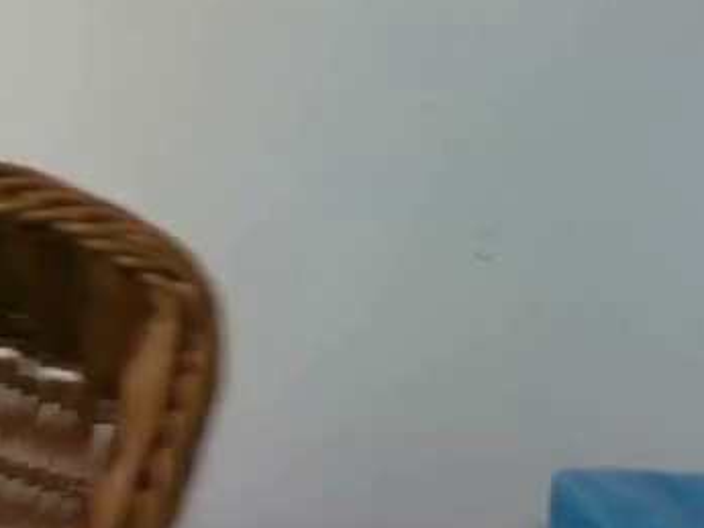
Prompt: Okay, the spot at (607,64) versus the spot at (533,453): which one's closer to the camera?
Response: the spot at (533,453)

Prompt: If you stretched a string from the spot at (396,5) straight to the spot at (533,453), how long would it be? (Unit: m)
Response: ~0.216 metres

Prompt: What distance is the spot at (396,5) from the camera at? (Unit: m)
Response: ~0.555 metres

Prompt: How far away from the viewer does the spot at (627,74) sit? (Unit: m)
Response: ~0.527 metres

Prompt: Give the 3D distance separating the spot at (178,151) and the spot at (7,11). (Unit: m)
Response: ~0.113 metres

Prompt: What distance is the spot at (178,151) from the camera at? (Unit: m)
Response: ~0.525 metres

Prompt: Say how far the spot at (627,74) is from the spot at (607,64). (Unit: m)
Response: ~0.010 metres

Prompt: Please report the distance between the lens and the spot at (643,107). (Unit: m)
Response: ~0.518 metres

